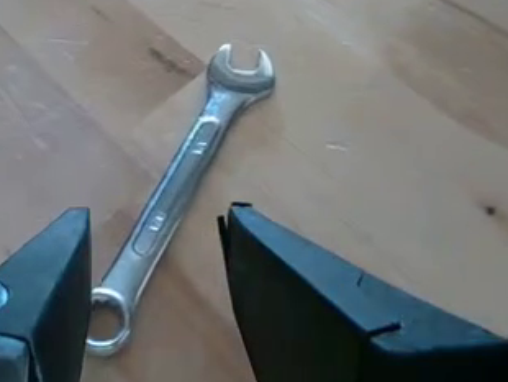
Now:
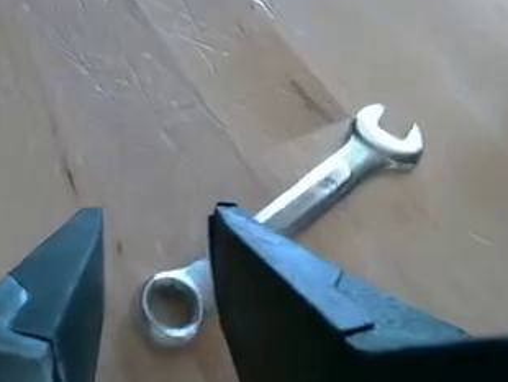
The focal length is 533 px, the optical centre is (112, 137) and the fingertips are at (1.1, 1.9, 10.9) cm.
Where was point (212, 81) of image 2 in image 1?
[74, 73]
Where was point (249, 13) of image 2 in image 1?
out of view
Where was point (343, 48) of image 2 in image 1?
out of view
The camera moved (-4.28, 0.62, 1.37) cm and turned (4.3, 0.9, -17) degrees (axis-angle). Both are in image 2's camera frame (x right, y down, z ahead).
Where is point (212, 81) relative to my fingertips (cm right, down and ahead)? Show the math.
Same point in image 1: (74, 73)
Lens distortion: small
Without the rotation = (74, 73) rotated by (-4.3, -0.9, 17) degrees = (80, 103)
Parallax in x = 80 - 212 = -132 px
Pixels from centre = 80 - 112 = -32 px
Depth = (focal length * move right - pixels from centre * move ahead) / parallax = (533 * (-4.28) - (-32) * 1.37) / (-132) = (-2281.24 - (-43.84)) / (-132) = -2237.4 / (-132) = 16.9 cm
Right of the camera = (x - centre x) * depth / focal length = (212 - 112) * 16.9 / 533 = 3.2 cm
Down from the camera = (y - centre y) * depth / focal length = (81 - 137) * 16.9 / 533 = -1.8 cm
Offset = (right, down, depth) - fingertips = (3.2, -1.8, 16.9) - (1.1, 1.9, 10.9) = (2.1, -3.7, 6.0) cm
Between the fingers? no
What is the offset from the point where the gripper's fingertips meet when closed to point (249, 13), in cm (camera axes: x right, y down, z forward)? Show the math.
Same point in image 1: out of view, so can't triangulate
Depth by eye ~ 19.3 cm
Right of the camera = (x - centre x) * depth / focal length = (249 - 112) * 19.3 / 533 = 5.0 cm
Down from the camera = (y - centre y) * depth / focal length = (13 - 137) * 19.3 / 533 = -4.5 cm
Offset = (right, down, depth) - fingertips = (5.0, -4.5, 19.3) - (1.1, 1.9, 10.9) = (3.9, -6.4, 8.4) cm
Between the fingers? no
